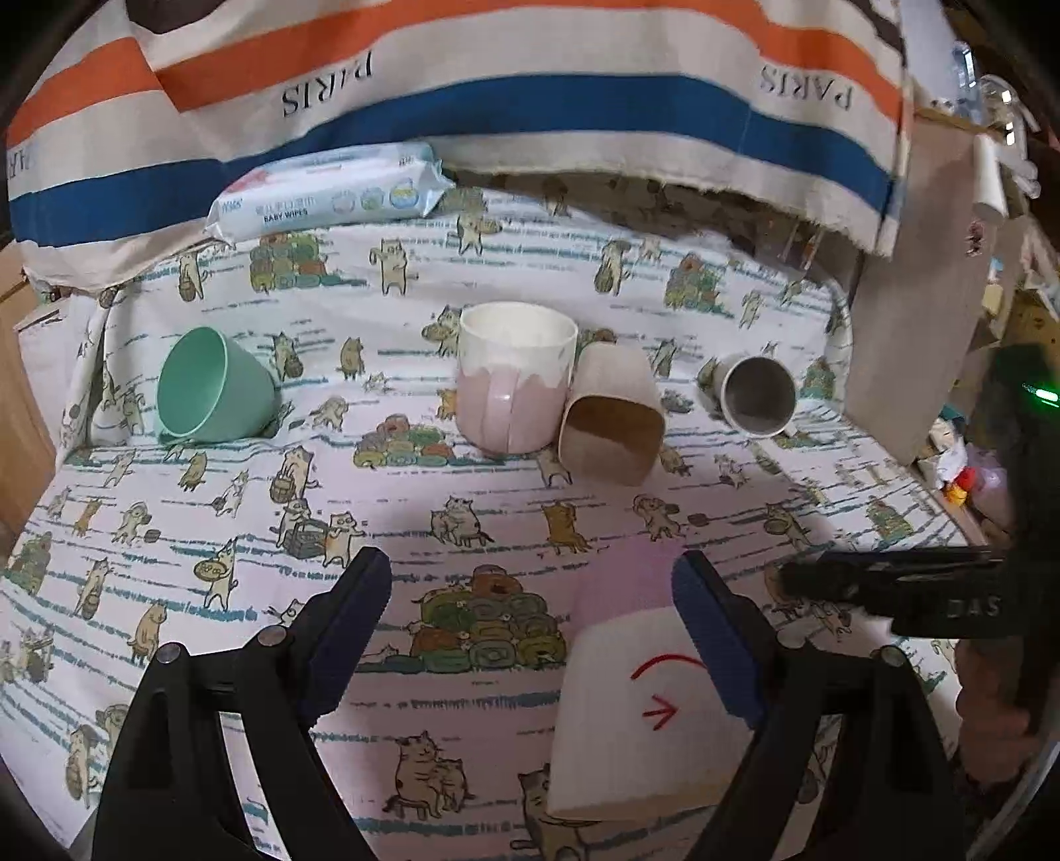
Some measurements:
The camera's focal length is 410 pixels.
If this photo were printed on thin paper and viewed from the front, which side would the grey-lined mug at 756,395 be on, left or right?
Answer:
right
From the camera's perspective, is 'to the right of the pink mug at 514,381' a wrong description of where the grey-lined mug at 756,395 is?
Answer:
no
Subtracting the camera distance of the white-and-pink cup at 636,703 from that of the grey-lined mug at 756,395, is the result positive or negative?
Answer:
positive
